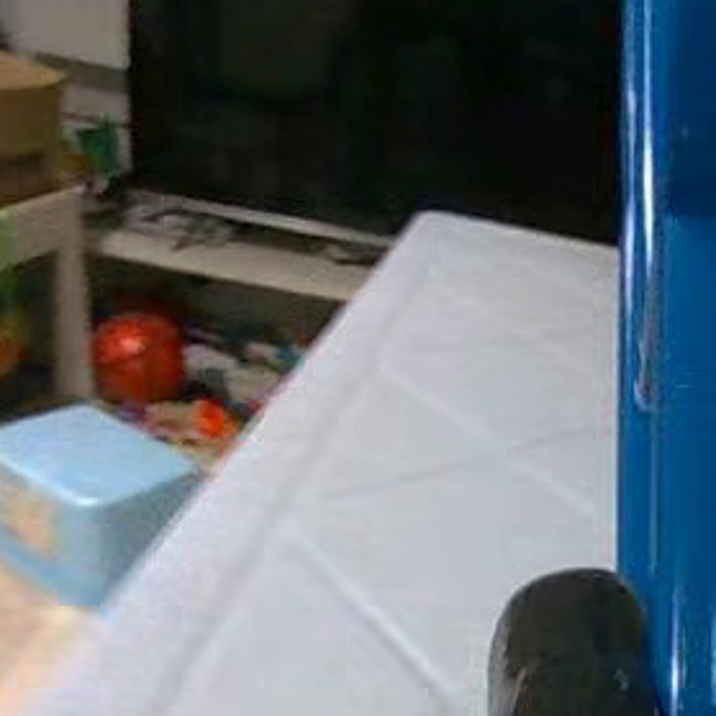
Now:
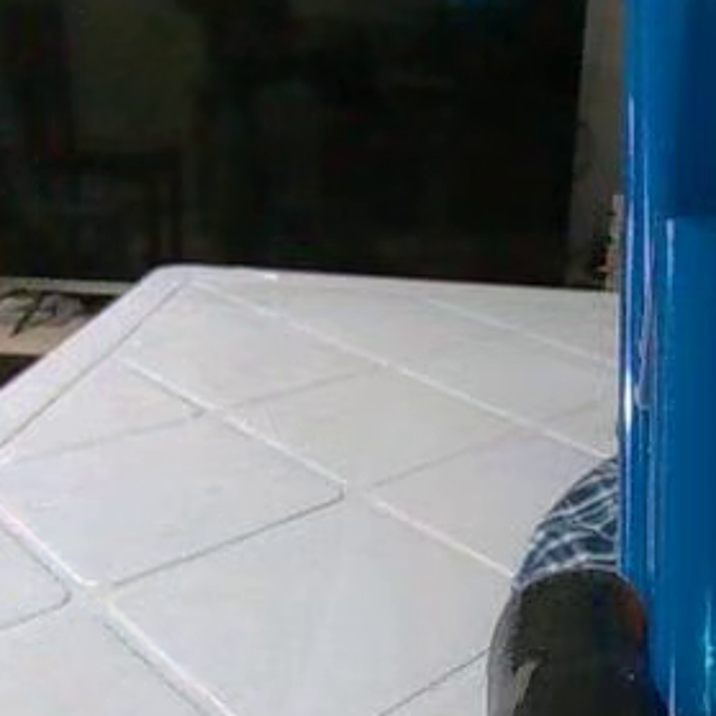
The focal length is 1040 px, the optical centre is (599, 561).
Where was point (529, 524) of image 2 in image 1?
out of view
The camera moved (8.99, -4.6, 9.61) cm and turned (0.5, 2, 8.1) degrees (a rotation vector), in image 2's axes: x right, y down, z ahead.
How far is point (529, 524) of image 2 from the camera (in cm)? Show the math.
In image 1: out of view, so can't triangulate
Estimated depth ≈ 42.0 cm
